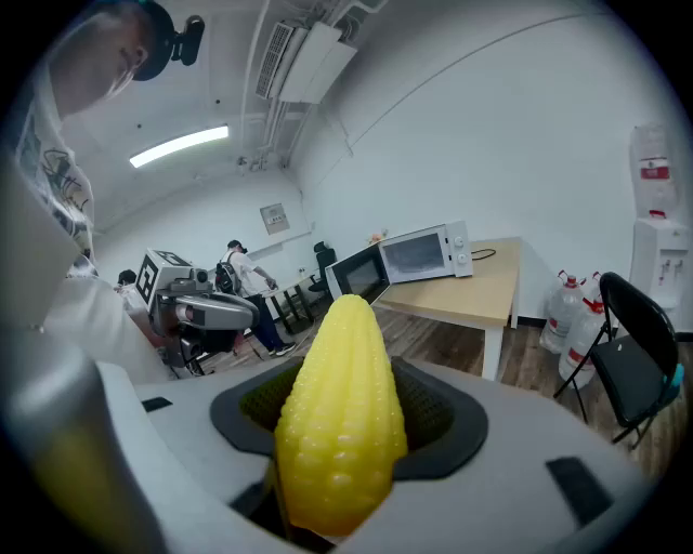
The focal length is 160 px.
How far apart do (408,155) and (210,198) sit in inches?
130.04

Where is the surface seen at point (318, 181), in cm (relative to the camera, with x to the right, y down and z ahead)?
(-48.7, -165.3, 255.9)

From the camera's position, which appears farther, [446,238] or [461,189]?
[461,189]

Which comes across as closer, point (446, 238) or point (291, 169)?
point (446, 238)

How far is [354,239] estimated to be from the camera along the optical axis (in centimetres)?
246.1

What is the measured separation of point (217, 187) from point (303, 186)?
5.617ft

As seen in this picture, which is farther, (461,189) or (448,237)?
(461,189)

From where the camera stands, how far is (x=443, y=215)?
1266mm

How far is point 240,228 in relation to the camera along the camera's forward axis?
271.1 cm

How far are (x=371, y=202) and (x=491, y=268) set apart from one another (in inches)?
62.09

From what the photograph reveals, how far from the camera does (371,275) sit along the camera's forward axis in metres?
0.773

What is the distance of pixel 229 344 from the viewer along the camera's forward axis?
0.573 feet

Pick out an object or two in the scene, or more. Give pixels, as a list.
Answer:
- corn (338, 412)

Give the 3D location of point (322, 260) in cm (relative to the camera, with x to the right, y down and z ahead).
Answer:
(-52.2, -35.3, 336.3)

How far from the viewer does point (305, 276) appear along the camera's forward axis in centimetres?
269.5

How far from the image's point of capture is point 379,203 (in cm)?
179.5

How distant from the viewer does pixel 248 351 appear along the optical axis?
228.5cm

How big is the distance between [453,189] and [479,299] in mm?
1080
